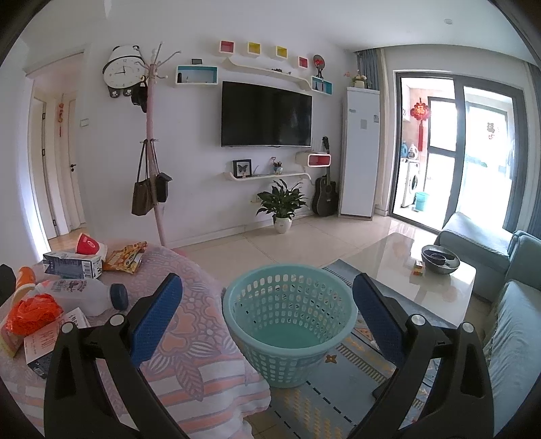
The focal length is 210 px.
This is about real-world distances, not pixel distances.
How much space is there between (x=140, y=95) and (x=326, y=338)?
1.789 metres

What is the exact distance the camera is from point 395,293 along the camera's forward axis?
718 mm

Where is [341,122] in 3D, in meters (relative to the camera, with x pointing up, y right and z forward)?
(1.339, 0.987, 2.524)

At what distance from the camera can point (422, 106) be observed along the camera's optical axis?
275.0 cm

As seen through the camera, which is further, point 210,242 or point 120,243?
point 210,242

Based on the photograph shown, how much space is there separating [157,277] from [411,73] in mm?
3411

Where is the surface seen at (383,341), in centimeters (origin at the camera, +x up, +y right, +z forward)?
(-5.4, 5.0, 7.0)

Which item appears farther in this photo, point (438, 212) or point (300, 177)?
point (438, 212)

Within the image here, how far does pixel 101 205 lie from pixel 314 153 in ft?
7.469

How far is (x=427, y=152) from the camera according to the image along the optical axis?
2968 millimetres

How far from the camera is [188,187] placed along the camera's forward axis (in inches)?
69.00

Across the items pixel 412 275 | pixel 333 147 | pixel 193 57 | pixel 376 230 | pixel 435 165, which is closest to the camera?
pixel 412 275

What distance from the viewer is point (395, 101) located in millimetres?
2166

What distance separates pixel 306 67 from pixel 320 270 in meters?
2.410

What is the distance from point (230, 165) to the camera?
1.908 m

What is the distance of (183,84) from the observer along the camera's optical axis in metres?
1.399

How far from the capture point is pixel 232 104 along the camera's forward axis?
1.660 metres
